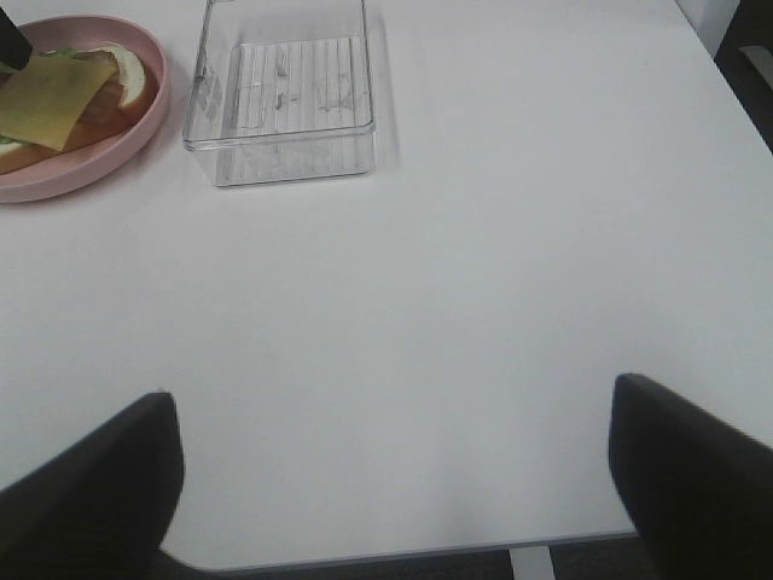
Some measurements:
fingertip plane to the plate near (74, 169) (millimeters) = 331
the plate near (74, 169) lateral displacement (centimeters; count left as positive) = +21.4
